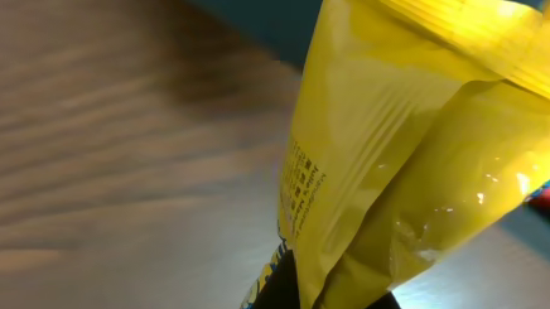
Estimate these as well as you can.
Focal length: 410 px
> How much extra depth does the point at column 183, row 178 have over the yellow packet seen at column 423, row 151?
0.151 m.
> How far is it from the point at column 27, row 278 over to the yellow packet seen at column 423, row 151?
0.220 m.
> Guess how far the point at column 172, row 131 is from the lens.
0.211 m.
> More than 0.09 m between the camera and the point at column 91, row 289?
Yes.
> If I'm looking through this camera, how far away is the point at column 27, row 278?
0.218 m.
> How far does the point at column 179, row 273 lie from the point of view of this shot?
0.220 m.
